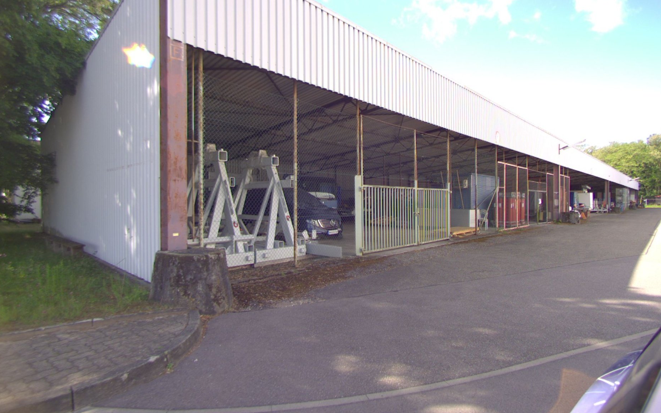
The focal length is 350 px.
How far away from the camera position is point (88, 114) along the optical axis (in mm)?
9102

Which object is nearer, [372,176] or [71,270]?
[71,270]

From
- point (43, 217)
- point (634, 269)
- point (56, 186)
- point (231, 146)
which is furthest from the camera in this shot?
point (231, 146)

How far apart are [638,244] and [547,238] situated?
2699mm

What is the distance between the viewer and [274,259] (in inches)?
315

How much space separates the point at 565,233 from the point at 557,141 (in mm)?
9818

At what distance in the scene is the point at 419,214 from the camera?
37.1ft

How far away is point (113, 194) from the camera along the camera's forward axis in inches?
299

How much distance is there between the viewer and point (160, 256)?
16.2 feet

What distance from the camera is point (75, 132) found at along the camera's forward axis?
10119 mm

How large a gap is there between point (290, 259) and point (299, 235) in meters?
0.96

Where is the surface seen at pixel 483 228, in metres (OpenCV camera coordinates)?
(7.59, 1.05, 17.70)

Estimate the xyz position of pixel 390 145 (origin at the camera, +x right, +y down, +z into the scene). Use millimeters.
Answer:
(3960, -3835, 23188)

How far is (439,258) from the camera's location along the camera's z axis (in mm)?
9207

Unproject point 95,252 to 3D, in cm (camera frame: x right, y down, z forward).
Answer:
(-586, 110, 874)

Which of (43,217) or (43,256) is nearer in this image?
(43,256)

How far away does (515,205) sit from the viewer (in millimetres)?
18989

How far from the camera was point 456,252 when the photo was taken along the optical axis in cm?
1029

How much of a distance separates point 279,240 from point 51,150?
35.1 feet

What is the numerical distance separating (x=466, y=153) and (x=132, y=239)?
2672 centimetres

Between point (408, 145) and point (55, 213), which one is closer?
point (55, 213)

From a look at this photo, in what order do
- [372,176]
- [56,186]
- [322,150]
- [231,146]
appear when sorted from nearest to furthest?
[56,186] → [231,146] → [322,150] → [372,176]

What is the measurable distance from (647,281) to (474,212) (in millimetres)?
9287
